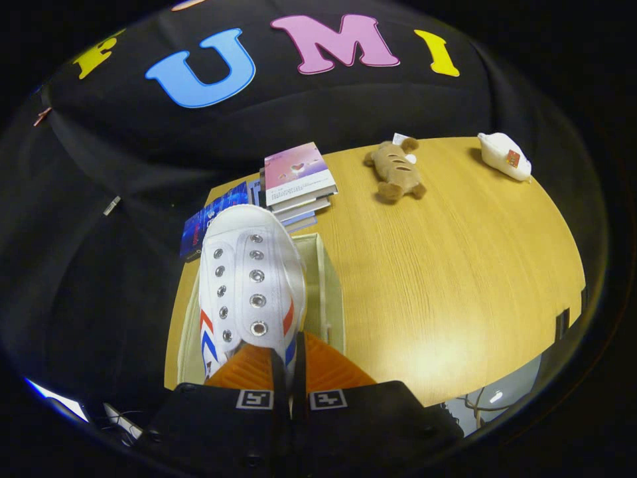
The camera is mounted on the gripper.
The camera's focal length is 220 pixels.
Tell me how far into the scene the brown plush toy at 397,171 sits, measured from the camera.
0.472 metres or so.
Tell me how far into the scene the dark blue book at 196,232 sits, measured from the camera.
0.546 metres or so.
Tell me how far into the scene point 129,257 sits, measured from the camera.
0.629 metres or so.
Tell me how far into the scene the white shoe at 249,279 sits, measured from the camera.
0.132 metres or so.
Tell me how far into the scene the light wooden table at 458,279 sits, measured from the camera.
0.343 metres or so.
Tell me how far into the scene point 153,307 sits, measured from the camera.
0.666 metres or so.
